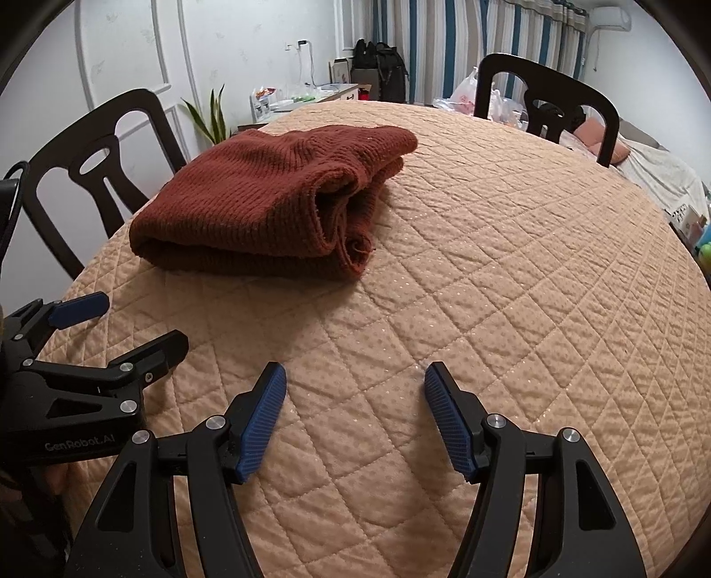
**Question:** Estimate the true distance between the surface at x=536, y=143 and the sweater at x=276, y=209. Measure in centimeters. No need to be exact. Leave out the unit.
**Answer:** 46

**Question:** What depth does the camera see the surface at x=534, y=494 at in centimeters? No need to be exact. Leave out the unit.
**Answer:** 7

**Question:** Which is at less depth: the sweater at x=276, y=209 or the surface at x=186, y=243?
**Answer:** sweater at x=276, y=209

**Question:** I want to know how far the surface at x=313, y=302 is from the camera. Measure in centimeters. No need to be exact. Leave out the unit.
**Answer:** 14

